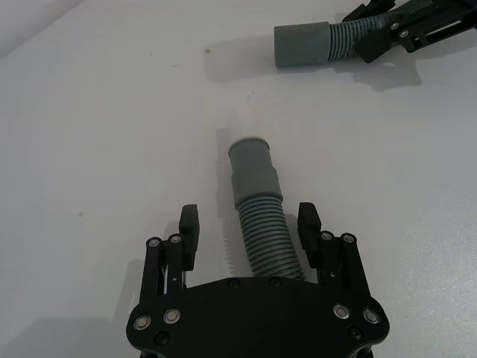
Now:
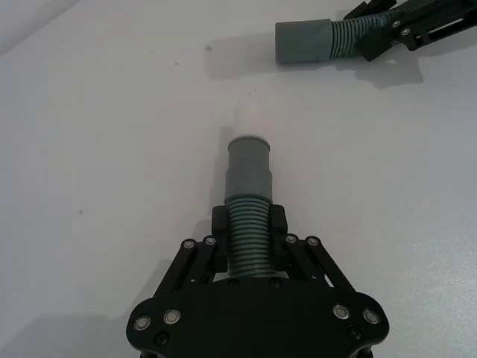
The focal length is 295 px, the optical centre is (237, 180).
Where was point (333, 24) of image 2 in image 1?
[331, 26]
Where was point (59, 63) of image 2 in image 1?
[60, 65]
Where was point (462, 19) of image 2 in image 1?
[460, 21]
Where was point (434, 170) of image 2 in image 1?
[431, 172]
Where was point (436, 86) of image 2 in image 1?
[433, 88]
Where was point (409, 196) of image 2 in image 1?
[407, 198]
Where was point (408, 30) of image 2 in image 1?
[407, 32]
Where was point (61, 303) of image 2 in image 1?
[62, 304]
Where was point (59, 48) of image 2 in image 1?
[60, 50]
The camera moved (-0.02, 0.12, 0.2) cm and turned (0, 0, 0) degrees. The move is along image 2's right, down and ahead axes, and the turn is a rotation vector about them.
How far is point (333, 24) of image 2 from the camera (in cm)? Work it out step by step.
Same point in image 1: (331, 26)
Lens distortion: small
Without the rotation = (331, 26) rotated by (0, 0, 0) degrees = (331, 26)
Disparity in x = 331 - 333 = -2 px, too small to triangulate
Estimated depth ≈ 21.9 cm
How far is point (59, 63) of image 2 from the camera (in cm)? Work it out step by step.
Same point in image 1: (60, 65)
Lens distortion: small
Without the rotation = (60, 65) rotated by (0, 0, 0) degrees = (60, 65)
Disparity in y = 65 - 63 = 2 px, too small to triangulate
Estimated depth ≈ 27.5 cm
